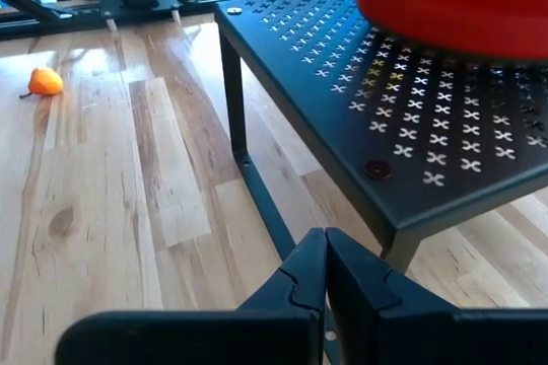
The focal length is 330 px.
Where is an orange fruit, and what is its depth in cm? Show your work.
Location: (44, 79)
Opposite edges: (40, 67), (42, 95)
Apparent size = √((42 − 40)² + (95 − 67)²) = 28 px
Physical size ≈ 3.2 cm
Distance from the camera = focal length × physical size / apparent size = 330 × 3.2 / 28 = 37.7 cm
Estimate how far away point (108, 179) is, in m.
0.30
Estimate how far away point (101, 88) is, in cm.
41.3
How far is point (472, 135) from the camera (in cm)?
12.3
